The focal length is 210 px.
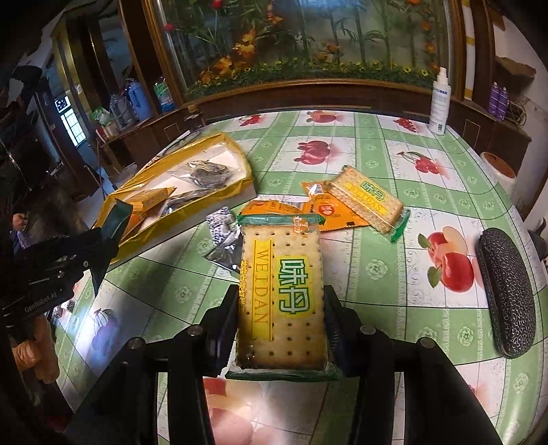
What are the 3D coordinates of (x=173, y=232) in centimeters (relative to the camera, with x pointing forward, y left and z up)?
(26.7, 14.8, 0.5)

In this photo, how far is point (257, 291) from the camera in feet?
0.35

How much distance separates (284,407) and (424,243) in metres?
0.22

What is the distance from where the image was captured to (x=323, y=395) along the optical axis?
0.13m

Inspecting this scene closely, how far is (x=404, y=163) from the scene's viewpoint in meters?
0.30

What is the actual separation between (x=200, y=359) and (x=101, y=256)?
0.491ft

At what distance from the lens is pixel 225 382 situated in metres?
0.15

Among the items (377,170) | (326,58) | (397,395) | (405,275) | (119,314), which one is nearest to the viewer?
(397,395)

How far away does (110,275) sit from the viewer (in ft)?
0.83

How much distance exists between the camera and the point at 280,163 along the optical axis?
34.6 centimetres

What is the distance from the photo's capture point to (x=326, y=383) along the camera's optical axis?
0.449ft

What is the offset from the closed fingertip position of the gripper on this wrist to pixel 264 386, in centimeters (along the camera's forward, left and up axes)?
(1.3, 1.3, -8.9)

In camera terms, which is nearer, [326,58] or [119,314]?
[119,314]

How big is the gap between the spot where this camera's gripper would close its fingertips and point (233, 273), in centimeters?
10.1

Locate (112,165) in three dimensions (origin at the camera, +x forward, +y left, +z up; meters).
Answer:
(1.600, 1.756, 0.741)

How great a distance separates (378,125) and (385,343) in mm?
481

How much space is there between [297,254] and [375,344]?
2.66 inches

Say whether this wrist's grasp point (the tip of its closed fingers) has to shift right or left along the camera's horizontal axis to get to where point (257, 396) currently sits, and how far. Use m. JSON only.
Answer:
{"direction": "left", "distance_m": 0.019}

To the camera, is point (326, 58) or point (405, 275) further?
point (326, 58)

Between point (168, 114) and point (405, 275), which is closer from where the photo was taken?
point (405, 275)

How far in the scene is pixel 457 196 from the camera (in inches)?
9.18

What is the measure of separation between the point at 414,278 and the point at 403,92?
1.17 metres

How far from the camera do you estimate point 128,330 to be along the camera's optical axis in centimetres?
19.0

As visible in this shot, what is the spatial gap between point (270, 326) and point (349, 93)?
1.22m

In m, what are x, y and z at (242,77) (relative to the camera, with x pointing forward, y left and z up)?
(1.000, 0.227, 0.960)

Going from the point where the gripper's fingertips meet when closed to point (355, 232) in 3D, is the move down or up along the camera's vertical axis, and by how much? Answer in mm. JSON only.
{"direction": "up", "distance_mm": 40}

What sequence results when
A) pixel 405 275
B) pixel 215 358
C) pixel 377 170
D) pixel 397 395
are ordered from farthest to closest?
1. pixel 377 170
2. pixel 405 275
3. pixel 397 395
4. pixel 215 358
